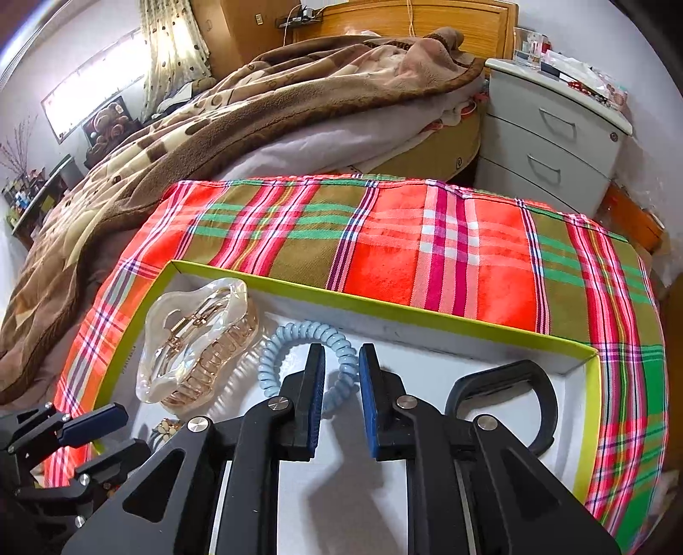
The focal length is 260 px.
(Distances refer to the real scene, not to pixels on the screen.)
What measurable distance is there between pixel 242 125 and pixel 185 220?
0.811 ft

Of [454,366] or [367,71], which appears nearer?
[454,366]

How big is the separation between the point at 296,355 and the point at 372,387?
67mm

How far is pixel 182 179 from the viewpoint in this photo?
1.149 ft

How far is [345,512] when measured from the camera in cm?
9.3

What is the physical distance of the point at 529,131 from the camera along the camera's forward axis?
0.450m

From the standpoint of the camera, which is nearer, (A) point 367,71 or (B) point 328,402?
(B) point 328,402

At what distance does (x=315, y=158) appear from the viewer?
15.42 inches

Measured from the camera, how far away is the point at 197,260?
0.679ft

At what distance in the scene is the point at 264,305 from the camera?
155mm

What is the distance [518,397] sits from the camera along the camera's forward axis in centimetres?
10.9

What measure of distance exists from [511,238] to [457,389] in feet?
0.397

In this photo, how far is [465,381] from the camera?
0.106 metres

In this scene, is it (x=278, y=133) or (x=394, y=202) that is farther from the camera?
(x=278, y=133)

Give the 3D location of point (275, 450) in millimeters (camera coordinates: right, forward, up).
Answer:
(-18, 63, -46)

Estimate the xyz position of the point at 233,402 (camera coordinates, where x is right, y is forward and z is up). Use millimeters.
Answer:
(-61, 133, -67)

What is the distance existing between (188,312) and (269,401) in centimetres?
9.1

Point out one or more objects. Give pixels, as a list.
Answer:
- blue coil tie (298, 336)
